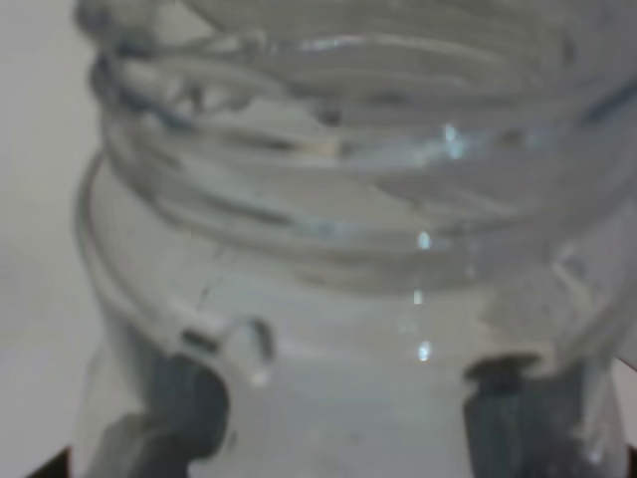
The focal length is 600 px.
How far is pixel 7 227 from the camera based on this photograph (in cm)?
33.0

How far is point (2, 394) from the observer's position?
27.7 centimetres

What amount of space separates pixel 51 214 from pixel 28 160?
0.144 feet

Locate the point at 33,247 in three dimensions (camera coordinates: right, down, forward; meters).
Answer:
(-0.154, 0.004, 0.327)

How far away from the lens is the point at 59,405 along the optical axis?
0.28 metres

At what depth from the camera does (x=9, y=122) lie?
0.38 metres

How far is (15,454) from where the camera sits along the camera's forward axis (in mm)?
265

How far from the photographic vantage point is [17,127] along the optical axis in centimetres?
37.7

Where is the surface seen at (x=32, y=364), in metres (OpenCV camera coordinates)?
(-0.136, 0.059, 0.288)

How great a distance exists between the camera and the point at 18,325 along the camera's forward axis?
0.30 meters

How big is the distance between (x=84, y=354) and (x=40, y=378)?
2.2cm

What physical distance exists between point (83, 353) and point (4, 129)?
161 millimetres

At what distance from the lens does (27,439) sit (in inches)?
10.59
